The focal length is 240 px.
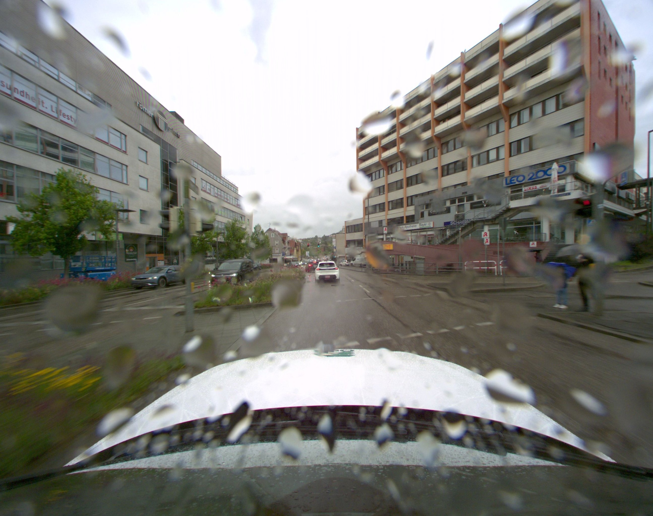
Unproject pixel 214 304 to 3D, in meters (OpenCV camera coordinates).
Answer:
(-3.77, 1.53, 7.92)

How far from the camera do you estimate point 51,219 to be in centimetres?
1684

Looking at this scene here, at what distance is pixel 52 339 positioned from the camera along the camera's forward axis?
5404 millimetres

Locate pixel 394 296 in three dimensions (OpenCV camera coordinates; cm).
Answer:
(262, 163, 1006)

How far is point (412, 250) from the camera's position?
26.6m

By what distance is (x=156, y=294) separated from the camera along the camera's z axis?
13758 millimetres

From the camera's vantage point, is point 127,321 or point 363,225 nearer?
point 127,321

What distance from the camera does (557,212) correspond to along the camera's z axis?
24168 millimetres

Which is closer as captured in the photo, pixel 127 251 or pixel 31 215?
pixel 31 215

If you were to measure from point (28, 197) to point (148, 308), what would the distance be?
1904 cm

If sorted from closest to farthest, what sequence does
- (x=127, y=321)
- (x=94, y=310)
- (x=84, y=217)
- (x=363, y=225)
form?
(x=127, y=321)
(x=94, y=310)
(x=84, y=217)
(x=363, y=225)

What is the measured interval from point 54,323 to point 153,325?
3.39 m

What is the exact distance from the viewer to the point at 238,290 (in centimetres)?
859

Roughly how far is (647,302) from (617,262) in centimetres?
1877

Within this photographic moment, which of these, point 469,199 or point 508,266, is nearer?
point 508,266

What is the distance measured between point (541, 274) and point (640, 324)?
2779mm

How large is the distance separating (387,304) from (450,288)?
16.9 ft

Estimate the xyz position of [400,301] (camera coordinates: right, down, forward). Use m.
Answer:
(2.49, 1.61, 8.78)

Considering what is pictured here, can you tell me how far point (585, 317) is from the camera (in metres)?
5.63

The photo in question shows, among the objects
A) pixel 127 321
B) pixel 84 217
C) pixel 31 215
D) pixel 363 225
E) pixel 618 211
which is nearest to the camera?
pixel 127 321

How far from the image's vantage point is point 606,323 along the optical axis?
5.21 m

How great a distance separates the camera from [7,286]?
19.3m

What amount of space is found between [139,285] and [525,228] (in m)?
40.7
